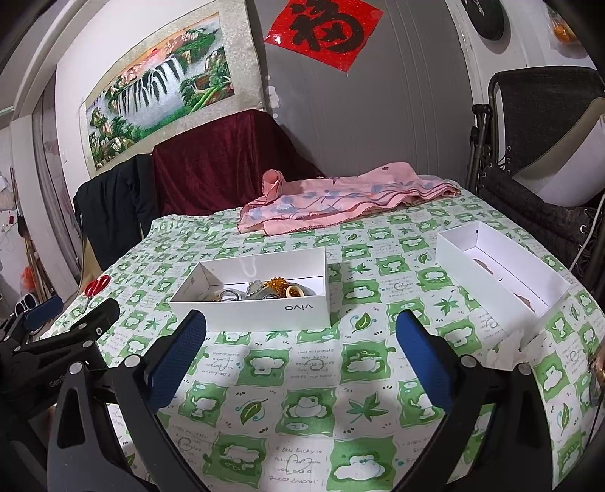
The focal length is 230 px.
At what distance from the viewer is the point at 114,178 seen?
75.7 cm

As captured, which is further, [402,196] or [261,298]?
[402,196]

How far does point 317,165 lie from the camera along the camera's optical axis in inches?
31.83

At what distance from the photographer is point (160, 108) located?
0.724 meters

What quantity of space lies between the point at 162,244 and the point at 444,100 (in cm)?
104.5

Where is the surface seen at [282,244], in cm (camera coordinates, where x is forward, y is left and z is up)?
(42.0, 3.4, 0.6)

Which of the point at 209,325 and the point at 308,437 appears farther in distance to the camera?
the point at 209,325

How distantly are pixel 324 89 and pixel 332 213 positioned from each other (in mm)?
523

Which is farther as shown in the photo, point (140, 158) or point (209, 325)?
point (140, 158)

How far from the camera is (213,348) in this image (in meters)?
0.227

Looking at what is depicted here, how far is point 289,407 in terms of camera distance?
156 millimetres

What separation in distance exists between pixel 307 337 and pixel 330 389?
0.067 meters

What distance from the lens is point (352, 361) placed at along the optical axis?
0.186m

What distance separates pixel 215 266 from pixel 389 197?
37.7 centimetres

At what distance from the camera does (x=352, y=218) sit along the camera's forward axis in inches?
17.97

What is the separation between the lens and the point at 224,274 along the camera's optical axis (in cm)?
32.8

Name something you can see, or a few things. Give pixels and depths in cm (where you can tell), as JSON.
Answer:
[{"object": "black folding chair", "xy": [540, 151]}, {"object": "pink cloth", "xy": [340, 204], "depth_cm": 49.3}, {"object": "white box", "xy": [249, 314], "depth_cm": 23.0}]

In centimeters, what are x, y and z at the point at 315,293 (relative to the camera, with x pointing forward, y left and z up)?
(28.3, -1.9, -5.6)
